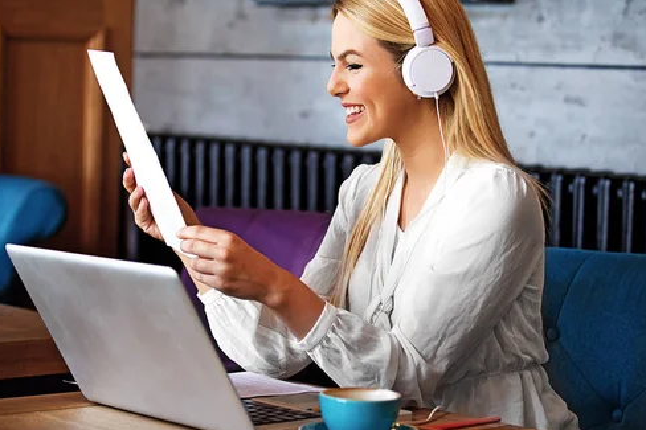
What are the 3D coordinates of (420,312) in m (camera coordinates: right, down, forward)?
(0.13, 0.13, 2.54)

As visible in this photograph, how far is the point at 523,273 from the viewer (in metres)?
2.63

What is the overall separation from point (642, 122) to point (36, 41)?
2055 mm

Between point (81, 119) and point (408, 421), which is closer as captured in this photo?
point (408, 421)

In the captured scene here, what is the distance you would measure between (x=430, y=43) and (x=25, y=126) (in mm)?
3154

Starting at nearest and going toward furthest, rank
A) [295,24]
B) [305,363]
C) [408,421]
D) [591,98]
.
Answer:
[408,421] < [305,363] < [591,98] < [295,24]

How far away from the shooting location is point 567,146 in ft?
15.1

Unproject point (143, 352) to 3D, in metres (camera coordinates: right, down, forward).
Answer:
(-0.20, 0.15, 2.17)

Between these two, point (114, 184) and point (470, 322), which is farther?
point (114, 184)

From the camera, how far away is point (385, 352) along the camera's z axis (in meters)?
2.46

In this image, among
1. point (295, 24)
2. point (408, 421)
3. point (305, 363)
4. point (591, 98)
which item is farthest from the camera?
point (295, 24)

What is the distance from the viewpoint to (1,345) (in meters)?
3.23

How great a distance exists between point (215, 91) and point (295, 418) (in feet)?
12.9

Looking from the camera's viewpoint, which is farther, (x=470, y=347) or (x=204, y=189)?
(x=204, y=189)

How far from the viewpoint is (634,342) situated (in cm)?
311

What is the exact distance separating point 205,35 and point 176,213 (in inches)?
150

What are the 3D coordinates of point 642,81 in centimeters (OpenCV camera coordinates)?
(72, -30, 437)

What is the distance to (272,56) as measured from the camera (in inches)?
226

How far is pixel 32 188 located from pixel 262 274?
106 inches

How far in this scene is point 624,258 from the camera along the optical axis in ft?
10.6

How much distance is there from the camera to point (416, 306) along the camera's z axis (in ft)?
8.34

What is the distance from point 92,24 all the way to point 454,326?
347 centimetres

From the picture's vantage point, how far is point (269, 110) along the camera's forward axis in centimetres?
575
